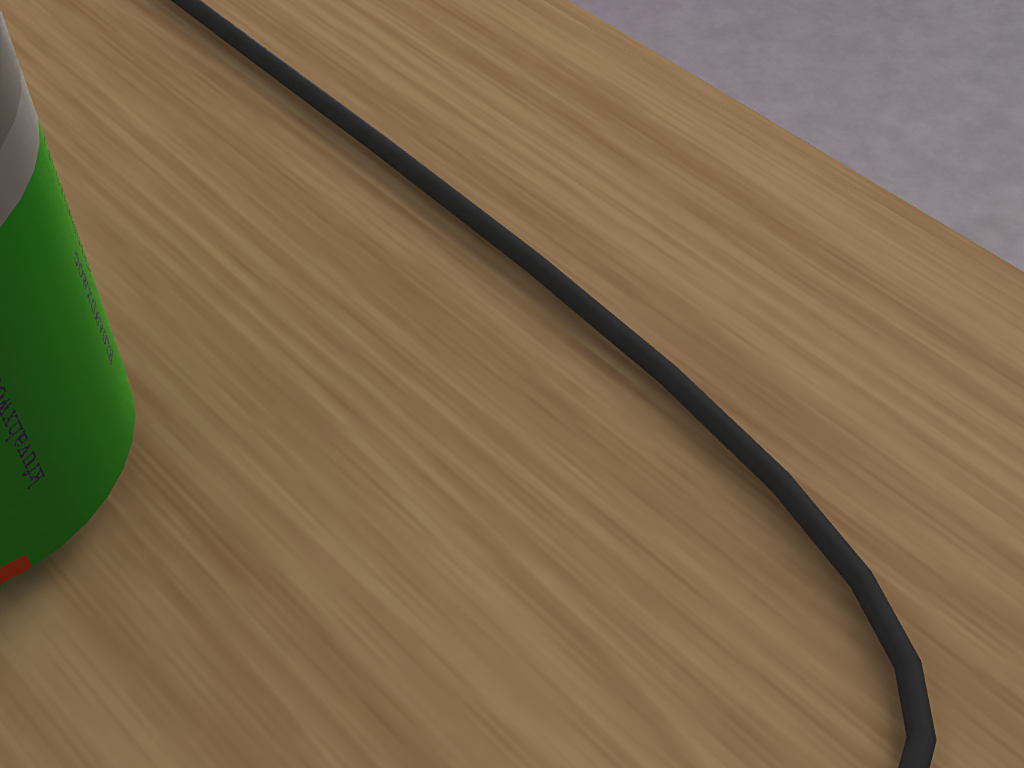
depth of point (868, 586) 8.0 inches
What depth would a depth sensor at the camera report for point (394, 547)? 8.4 inches
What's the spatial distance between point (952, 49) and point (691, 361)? 110.6 inches
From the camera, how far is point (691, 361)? 9.3 inches
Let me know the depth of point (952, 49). 111.0 inches
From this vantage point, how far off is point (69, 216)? 7.6 inches
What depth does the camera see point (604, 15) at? 114.4 inches
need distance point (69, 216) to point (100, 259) 2.5 inches
